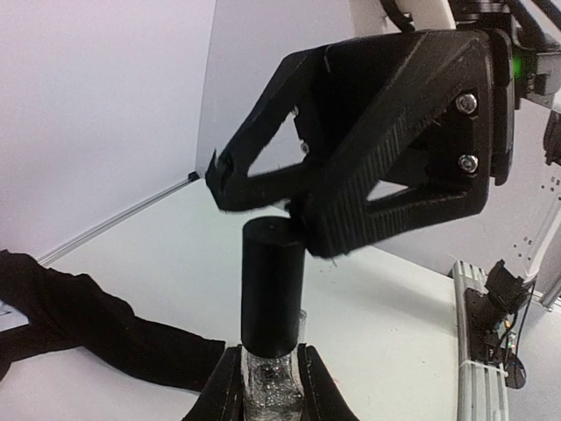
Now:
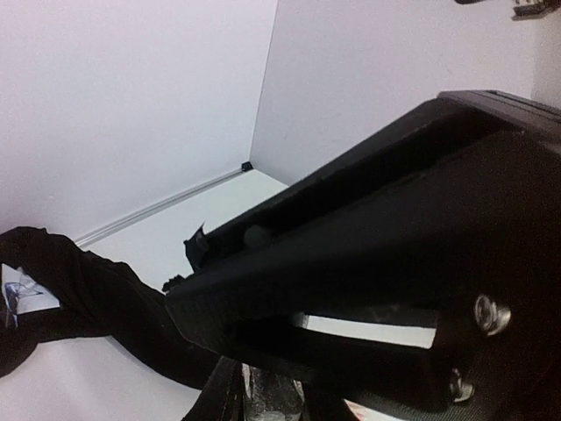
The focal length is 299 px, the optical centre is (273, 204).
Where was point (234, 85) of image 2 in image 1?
[175, 98]
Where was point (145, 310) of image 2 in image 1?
[109, 316]
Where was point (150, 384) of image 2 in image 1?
[123, 387]
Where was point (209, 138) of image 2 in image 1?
[154, 151]
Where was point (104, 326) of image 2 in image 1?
[74, 337]
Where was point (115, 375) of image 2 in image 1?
[89, 383]
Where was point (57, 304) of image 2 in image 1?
[26, 321]
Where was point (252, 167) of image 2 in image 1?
[199, 176]
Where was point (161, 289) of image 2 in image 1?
[123, 296]
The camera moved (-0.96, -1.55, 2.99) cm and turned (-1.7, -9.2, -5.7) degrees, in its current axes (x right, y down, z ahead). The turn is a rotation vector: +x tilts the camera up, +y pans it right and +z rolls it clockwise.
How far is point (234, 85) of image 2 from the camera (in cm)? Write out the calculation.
In image 1: (175, 98)
Lens distortion: too large to triangulate
Depth by eye ≈ 65.9 cm
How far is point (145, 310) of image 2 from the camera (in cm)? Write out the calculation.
In image 1: (109, 316)
Lens distortion: too large to triangulate
Depth by eye ≈ 31.7 cm
